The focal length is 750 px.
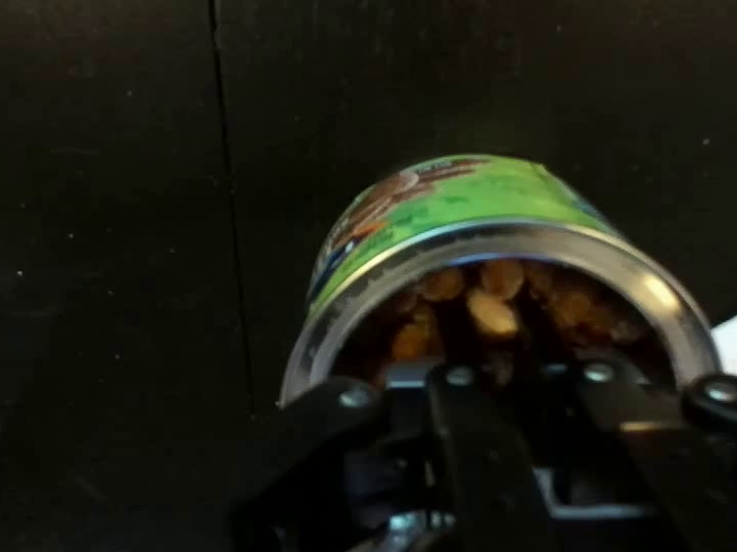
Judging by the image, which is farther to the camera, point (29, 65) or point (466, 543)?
point (29, 65)

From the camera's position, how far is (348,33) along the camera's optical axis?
0.594 ft

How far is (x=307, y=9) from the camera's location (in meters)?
0.18

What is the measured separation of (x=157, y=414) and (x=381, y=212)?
100 mm

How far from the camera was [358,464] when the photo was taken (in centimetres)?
11.8

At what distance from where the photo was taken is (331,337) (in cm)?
14.5

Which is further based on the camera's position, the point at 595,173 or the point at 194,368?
the point at 194,368

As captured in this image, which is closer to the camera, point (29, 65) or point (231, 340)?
point (29, 65)

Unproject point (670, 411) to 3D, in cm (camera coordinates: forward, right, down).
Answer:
(12.1, 4.8, 2.2)

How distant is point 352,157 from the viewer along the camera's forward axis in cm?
19.2

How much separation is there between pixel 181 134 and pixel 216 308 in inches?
1.92

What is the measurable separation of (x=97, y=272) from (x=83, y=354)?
0.086 feet

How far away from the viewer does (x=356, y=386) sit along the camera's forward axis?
0.12 metres

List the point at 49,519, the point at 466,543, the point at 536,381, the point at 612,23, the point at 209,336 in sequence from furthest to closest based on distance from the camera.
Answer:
1. the point at 49,519
2. the point at 209,336
3. the point at 612,23
4. the point at 536,381
5. the point at 466,543

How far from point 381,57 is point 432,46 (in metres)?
0.01

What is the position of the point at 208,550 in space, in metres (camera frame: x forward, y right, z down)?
(0.088, -0.019, 0.032)

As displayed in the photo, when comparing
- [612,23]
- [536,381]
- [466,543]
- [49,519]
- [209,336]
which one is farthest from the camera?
[49,519]

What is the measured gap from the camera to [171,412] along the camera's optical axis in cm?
22.0

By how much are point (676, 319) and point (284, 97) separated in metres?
0.10

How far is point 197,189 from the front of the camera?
19.6 centimetres

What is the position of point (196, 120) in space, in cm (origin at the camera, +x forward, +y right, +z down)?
(18.9, -4.4, -4.0)

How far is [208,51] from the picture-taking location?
0.18 m

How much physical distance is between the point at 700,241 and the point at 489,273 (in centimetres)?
7.6
